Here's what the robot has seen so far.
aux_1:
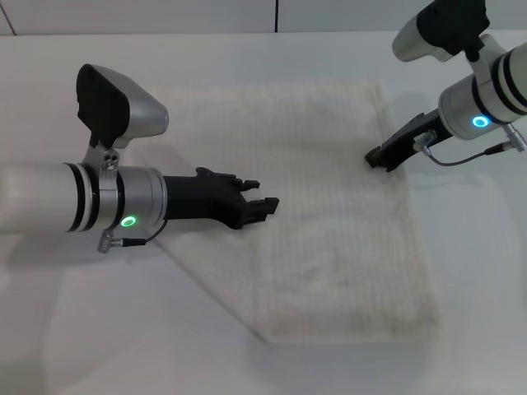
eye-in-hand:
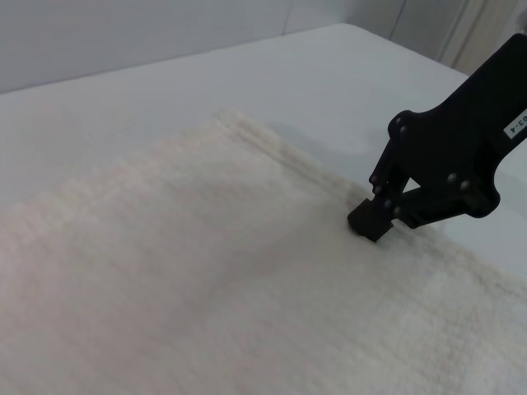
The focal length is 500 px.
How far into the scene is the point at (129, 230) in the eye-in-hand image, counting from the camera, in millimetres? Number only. 274
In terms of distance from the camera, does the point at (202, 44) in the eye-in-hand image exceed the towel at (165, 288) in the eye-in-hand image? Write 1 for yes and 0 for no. 1
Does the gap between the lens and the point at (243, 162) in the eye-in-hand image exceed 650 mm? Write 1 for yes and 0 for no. 0
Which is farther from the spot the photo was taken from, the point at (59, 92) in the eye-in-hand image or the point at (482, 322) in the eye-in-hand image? point at (59, 92) in the eye-in-hand image
